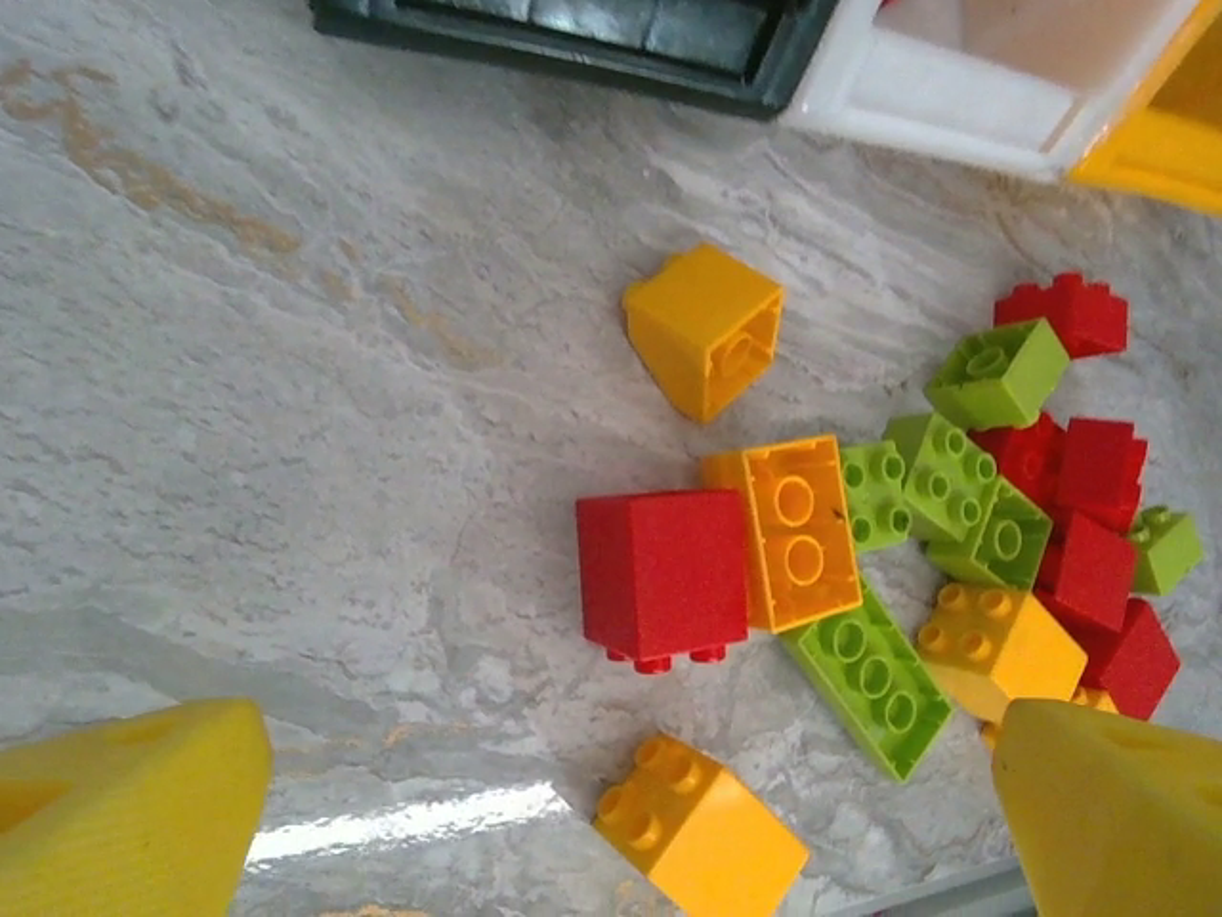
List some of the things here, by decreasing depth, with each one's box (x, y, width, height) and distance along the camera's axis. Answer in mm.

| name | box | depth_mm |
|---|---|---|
| green toy brick | [1128, 506, 75, 90] | 272 |
| yellow plastic bin | [1071, 0, 151, 214] | 267 |
| red toy brick | [1073, 598, 107, 122] | 259 |
| red toy brick | [995, 273, 133, 86] | 257 |
| red toy brick | [968, 413, 96, 95] | 255 |
| green toy brick | [926, 478, 126, 112] | 253 |
| red toy brick | [1054, 418, 94, 115] | 252 |
| red toy brick | [1035, 512, 103, 120] | 250 |
| green toy brick | [926, 319, 143, 111] | 237 |
| green toy brick | [884, 413, 115, 128] | 234 |
| orange toy brick | [916, 583, 170, 139] | 232 |
| green toy brick | [779, 581, 172, 200] | 232 |
| white plastic bin | [785, 0, 412, 180] | 227 |
| green toy brick | [840, 441, 73, 111] | 223 |
| orange toy brick | [703, 436, 160, 196] | 203 |
| orange toy brick | [622, 243, 161, 179] | 192 |
| black plastic bin | [311, 0, 525, 118] | 190 |
| orange toy brick | [594, 736, 216, 181] | 179 |
| red toy brick | [577, 489, 170, 185] | 178 |

